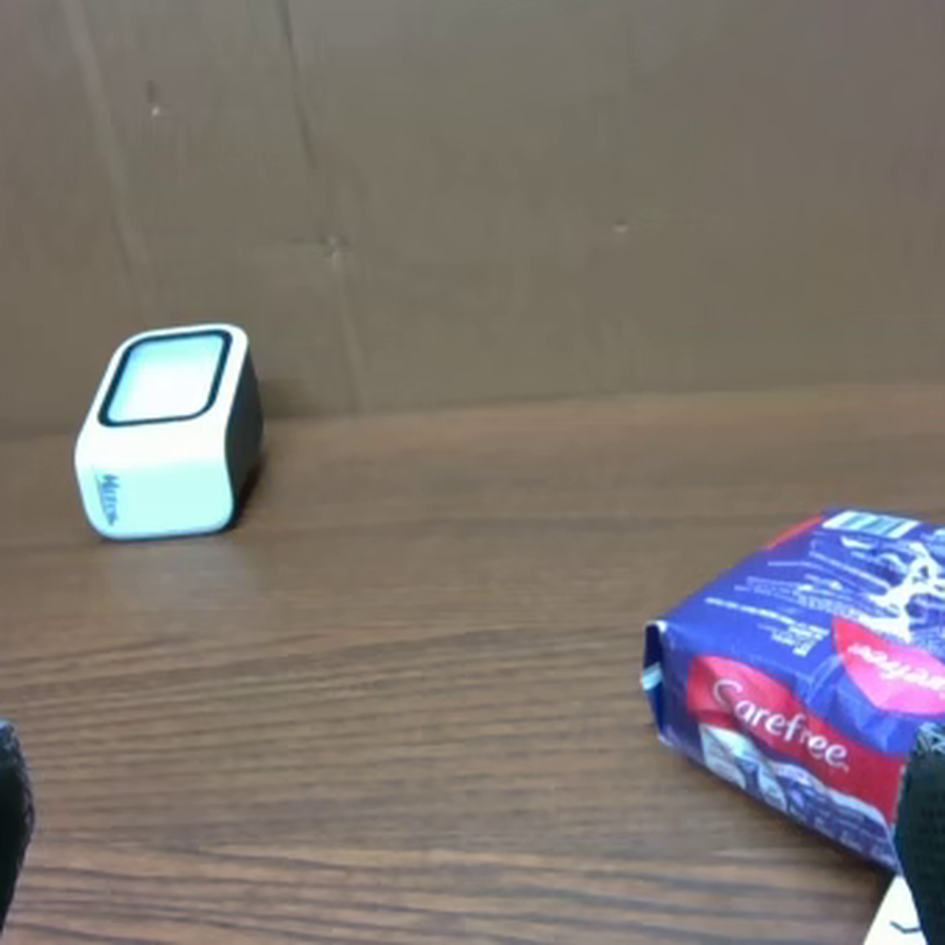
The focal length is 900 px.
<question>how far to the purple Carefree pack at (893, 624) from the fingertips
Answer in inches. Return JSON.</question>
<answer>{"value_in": 9.1}</answer>
